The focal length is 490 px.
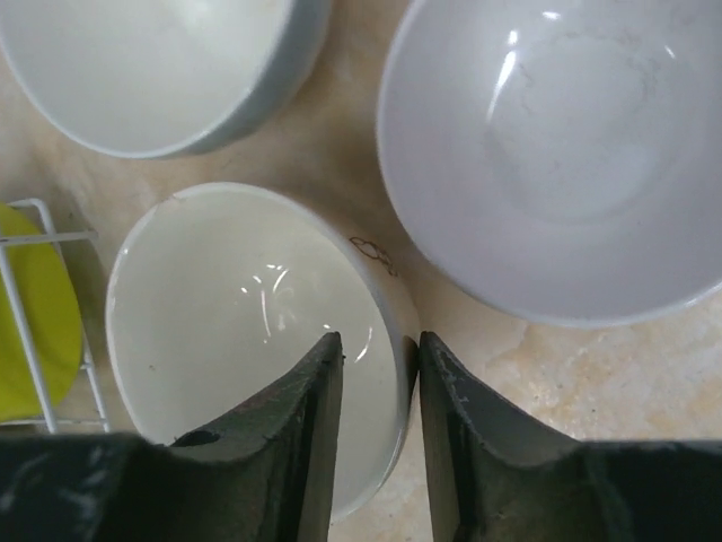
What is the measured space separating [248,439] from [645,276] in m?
0.118

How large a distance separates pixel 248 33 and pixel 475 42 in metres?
0.105

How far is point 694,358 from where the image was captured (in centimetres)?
16.7

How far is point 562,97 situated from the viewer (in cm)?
16.1

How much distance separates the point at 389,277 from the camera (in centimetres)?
17.4

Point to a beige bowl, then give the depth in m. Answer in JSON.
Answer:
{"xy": [244, 306], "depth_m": 0.209}

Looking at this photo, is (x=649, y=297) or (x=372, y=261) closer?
(x=649, y=297)

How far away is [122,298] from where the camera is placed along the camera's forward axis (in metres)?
0.179

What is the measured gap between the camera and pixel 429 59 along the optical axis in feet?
0.472

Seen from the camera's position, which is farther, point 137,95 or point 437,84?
point 137,95

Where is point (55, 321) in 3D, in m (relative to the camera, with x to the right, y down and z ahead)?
(-0.140, 0.023, 0.232)

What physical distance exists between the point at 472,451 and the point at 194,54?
0.213 metres

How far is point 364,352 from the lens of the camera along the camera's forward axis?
20.6 cm

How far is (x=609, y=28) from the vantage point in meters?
0.150

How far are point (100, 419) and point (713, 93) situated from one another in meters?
0.316

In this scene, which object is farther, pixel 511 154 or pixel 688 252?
pixel 511 154

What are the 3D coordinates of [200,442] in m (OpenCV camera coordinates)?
(-0.023, 0.024, 0.071)

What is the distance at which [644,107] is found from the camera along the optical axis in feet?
0.501
